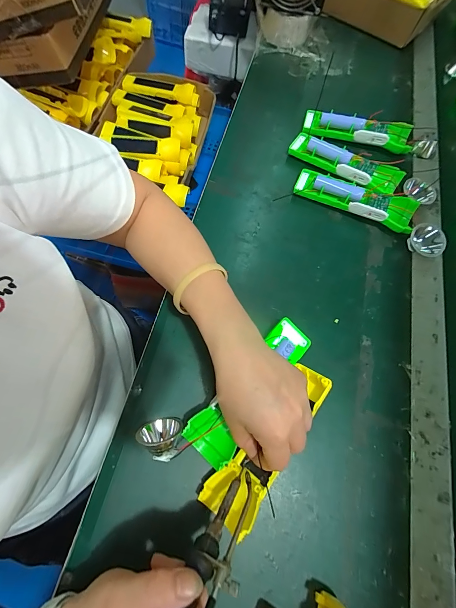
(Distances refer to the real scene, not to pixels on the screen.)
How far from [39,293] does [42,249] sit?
3.0 centimetres

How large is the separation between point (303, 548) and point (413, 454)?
0.473 ft

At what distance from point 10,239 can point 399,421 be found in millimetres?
391

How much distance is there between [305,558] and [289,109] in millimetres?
603

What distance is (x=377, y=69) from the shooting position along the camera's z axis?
545mm

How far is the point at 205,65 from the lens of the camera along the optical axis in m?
0.864

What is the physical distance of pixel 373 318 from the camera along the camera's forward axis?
374 mm

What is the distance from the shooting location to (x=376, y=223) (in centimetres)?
41.8

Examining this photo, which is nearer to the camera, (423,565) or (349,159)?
(423,565)

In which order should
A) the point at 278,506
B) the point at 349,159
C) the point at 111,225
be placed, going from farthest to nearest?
the point at 349,159 → the point at 278,506 → the point at 111,225

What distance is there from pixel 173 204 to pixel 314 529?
346 millimetres

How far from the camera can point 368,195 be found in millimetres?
398

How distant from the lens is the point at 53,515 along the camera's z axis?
0.371 meters

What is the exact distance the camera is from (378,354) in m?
0.360

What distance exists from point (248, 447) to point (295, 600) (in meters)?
0.134

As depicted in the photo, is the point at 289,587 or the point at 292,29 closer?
the point at 289,587

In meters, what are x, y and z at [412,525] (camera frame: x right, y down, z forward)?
(0.177, 0.211, 0.308)

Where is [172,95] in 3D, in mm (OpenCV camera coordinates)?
(-125, -470, 633)

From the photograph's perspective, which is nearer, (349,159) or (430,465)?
(430,465)

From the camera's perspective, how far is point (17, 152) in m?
0.178

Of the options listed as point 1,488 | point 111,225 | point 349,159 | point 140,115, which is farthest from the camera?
point 140,115

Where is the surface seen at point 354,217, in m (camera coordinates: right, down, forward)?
(0.177, -0.125, 0.421)

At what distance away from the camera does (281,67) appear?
0.529m
